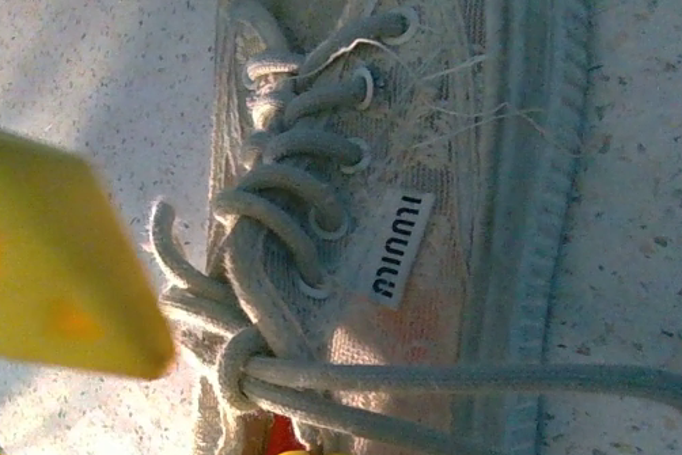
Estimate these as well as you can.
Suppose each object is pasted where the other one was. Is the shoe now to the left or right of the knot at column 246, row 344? left
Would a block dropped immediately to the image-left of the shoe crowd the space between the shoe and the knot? yes
